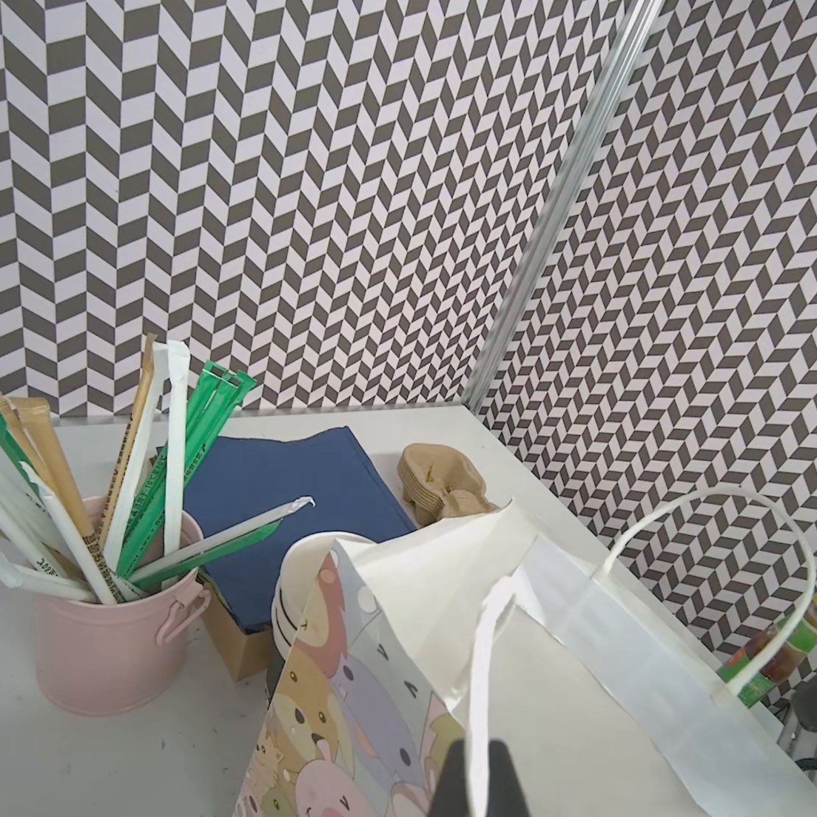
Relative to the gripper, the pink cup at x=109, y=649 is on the left.
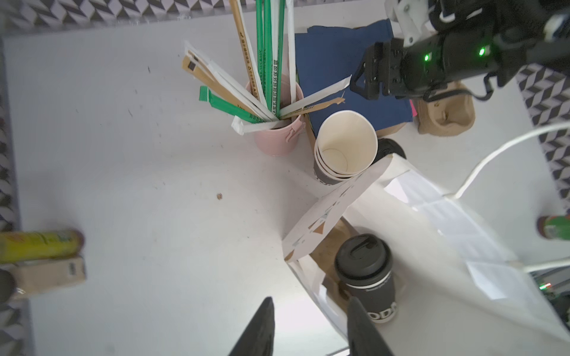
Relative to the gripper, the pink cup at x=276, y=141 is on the left.
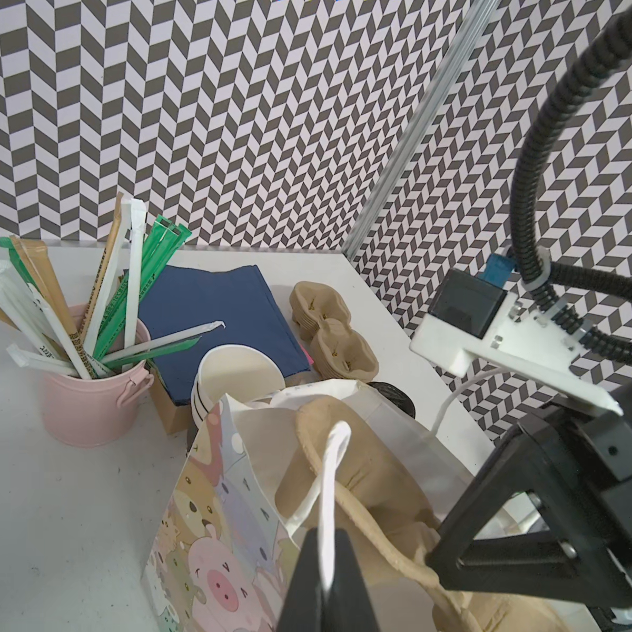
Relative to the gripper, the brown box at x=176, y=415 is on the left.
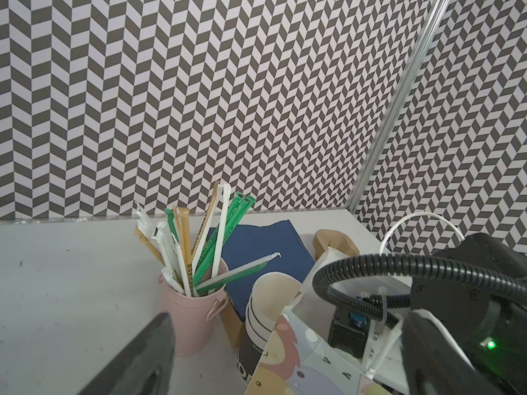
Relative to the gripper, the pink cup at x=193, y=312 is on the left.
